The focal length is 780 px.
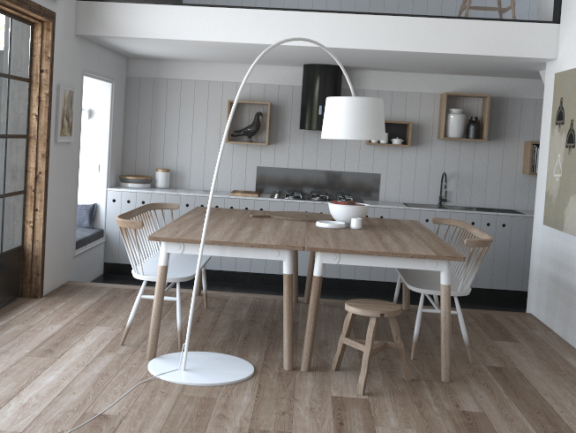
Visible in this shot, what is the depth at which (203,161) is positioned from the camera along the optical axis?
851 cm

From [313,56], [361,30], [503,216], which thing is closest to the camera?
[361,30]

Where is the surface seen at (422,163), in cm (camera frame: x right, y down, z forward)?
(144, -57, 844)

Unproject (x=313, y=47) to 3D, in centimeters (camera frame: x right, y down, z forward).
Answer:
(21, -143, 653)

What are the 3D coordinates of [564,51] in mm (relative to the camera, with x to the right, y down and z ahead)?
(2209, -1321, 6273)

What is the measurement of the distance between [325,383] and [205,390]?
71 cm

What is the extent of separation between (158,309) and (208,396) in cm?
77

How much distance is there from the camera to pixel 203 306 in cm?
625

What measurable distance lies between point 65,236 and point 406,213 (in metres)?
3.35

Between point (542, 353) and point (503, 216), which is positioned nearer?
point (542, 353)

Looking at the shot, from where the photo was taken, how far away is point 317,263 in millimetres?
4668

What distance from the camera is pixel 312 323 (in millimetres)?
4678

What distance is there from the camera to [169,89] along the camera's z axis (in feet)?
27.7

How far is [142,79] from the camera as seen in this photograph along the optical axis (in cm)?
844

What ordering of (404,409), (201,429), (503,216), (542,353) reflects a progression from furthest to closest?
(503,216) > (542,353) > (404,409) > (201,429)

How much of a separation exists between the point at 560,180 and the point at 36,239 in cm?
409

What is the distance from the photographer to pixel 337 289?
8036mm

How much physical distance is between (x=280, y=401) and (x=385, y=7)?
3708 millimetres

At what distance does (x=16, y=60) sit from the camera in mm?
5649

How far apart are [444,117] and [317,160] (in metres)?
1.41

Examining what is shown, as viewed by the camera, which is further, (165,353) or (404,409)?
(165,353)

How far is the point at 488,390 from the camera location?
458cm

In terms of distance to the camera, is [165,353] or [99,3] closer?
[165,353]
